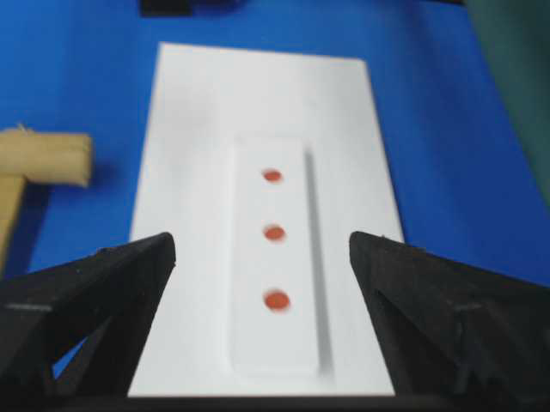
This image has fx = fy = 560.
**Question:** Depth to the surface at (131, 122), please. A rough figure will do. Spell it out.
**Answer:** Five hundred twelve millimetres.

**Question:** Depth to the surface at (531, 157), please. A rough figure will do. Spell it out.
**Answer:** Five hundred forty-six millimetres.

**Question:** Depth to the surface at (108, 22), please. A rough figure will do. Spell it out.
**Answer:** Six hundred two millimetres.

